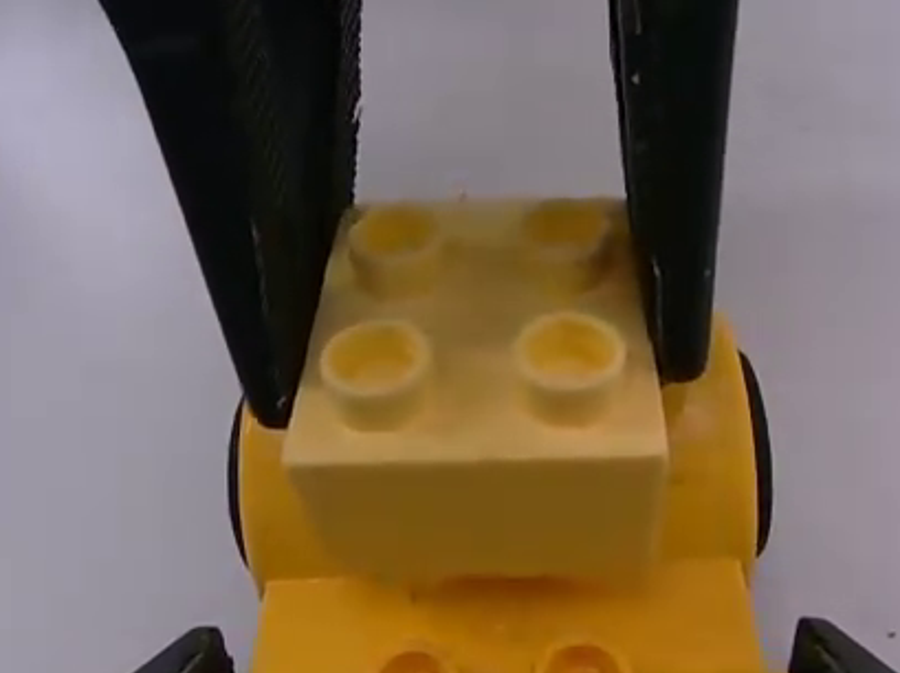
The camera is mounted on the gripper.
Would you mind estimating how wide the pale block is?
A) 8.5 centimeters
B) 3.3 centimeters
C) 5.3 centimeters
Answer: B
